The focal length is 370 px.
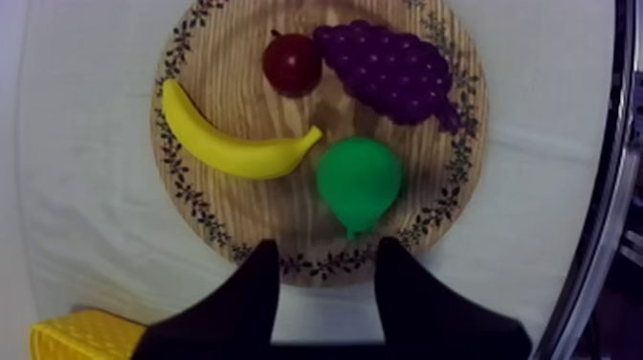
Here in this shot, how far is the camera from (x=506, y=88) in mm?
306

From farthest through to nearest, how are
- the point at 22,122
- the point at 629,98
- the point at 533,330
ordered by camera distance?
1. the point at 22,122
2. the point at 533,330
3. the point at 629,98

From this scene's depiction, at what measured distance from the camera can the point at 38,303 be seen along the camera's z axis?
455mm

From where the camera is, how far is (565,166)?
1.012 ft

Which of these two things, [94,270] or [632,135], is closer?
[632,135]

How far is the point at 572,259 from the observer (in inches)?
12.79

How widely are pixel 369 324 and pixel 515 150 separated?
231 mm

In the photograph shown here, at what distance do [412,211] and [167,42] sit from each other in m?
0.296

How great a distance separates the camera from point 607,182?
30.4 centimetres

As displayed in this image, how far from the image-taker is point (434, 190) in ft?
1.084

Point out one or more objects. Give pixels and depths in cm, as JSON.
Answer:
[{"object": "small red fruit", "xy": [291, 61], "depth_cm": 29.5}, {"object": "pear", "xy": [359, 183], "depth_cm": 29.5}, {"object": "banana", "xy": [231, 147], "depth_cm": 32.2}, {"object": "board", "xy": [221, 97], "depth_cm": 35.1}, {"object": "basket", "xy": [80, 337], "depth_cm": 33.9}]

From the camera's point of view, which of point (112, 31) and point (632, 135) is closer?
point (632, 135)

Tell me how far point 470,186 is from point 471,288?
112 millimetres

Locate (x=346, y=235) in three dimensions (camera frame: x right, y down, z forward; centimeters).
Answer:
(2.5, 5.0, 35.3)

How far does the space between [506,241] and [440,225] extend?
7.6 cm

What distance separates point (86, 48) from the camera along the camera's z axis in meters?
0.361

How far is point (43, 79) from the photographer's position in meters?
0.375

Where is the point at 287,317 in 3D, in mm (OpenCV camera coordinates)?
(-37, 148, 387)
